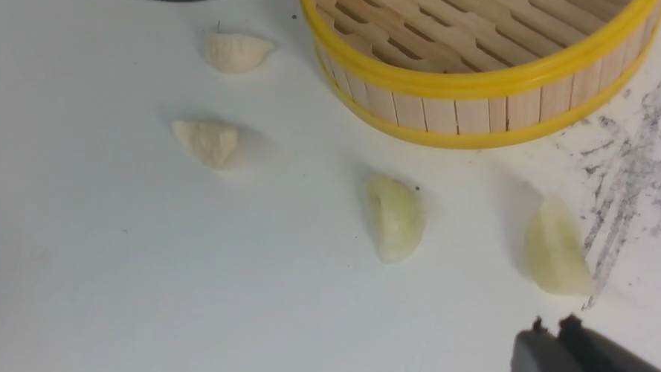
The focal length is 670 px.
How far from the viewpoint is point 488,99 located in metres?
0.38

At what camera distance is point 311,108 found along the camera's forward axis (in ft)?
1.55

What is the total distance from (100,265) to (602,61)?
1.099ft

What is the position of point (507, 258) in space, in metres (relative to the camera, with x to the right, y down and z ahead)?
(0.100, 0.041, 0.387)

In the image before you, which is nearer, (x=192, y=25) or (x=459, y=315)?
(x=459, y=315)

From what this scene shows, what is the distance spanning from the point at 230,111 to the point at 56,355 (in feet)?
0.67

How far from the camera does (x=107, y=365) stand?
41.4cm

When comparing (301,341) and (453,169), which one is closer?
(301,341)

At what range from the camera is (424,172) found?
42.7 cm

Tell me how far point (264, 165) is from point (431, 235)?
0.414 ft

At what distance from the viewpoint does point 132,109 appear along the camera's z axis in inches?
20.25

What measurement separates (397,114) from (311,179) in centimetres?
7.1

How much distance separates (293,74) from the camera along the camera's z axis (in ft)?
1.61

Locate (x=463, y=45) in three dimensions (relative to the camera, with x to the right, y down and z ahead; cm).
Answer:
(8.2, -8.6, 42.9)

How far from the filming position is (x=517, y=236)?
0.39 metres

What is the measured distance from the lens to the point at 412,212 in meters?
0.40

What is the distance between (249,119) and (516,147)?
18.3 cm

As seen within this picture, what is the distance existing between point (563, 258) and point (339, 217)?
0.441 feet

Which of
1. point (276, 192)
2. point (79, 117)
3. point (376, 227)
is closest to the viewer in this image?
point (376, 227)

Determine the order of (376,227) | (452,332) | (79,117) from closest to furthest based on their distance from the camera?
1. (452,332)
2. (376,227)
3. (79,117)

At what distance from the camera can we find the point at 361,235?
1.367 feet

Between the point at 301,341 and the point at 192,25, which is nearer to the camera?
the point at 301,341

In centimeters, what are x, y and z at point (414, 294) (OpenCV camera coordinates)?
(4.8, 6.3, 39.0)
